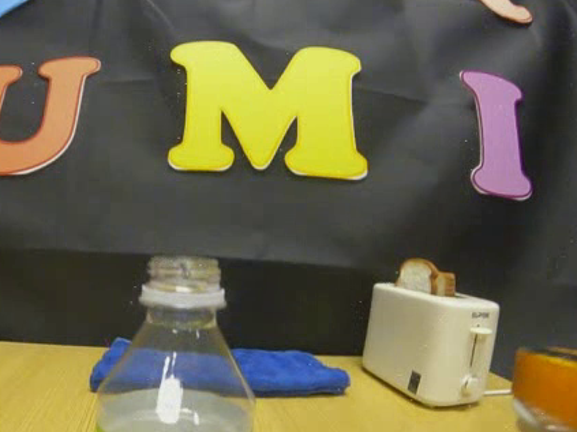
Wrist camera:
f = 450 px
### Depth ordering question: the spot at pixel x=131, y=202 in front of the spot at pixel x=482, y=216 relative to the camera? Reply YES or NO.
YES.

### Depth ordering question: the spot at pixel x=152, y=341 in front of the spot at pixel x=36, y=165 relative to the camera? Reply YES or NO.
YES.

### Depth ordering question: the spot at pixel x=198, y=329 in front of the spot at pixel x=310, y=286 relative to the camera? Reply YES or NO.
YES.

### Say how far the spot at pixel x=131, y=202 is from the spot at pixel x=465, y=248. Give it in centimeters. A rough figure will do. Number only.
64

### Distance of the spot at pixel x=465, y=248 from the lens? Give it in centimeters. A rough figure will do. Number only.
84

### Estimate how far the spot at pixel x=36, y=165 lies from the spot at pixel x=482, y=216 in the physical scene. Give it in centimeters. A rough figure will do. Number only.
85

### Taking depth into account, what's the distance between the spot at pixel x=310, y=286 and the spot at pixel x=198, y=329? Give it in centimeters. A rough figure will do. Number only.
60

